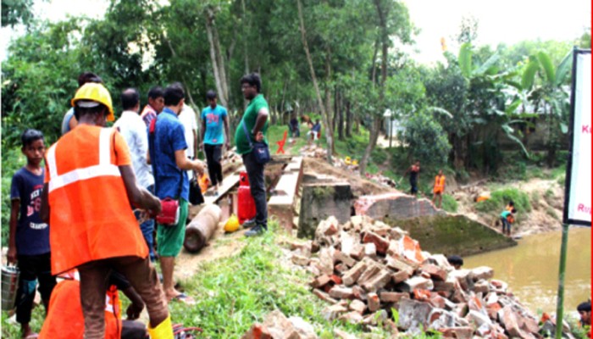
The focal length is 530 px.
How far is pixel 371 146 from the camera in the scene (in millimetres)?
22141

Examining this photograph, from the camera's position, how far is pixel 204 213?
269 inches

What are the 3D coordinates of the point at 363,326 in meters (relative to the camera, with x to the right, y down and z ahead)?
(0.59, 1.38, 4.67)

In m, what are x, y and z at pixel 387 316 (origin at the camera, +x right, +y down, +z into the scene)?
(0.88, 1.42, 5.11)

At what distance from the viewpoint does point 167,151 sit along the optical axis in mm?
4527

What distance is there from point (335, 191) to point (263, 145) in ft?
20.3

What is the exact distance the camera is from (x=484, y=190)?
24250mm

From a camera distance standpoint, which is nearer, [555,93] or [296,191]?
[296,191]

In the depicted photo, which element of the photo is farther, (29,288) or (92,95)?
(29,288)

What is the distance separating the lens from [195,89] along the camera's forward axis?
27.0 m

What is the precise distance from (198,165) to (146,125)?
1085 mm

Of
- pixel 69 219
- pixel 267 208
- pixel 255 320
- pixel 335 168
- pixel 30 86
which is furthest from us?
pixel 335 168

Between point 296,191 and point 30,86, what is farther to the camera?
point 30,86

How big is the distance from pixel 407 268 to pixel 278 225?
2.15 m

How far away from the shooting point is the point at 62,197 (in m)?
2.81

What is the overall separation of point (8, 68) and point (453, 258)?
12588 mm

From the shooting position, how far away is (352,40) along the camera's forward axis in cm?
2039

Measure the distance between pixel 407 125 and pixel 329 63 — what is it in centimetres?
436

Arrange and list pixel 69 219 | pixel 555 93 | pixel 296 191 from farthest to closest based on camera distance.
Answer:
pixel 555 93
pixel 296 191
pixel 69 219

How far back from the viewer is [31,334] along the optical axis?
4.18 m

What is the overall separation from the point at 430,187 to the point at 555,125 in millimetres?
7164

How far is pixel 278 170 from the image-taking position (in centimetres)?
1365

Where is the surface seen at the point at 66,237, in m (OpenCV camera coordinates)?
(-1.22, 0.36, 2.80)
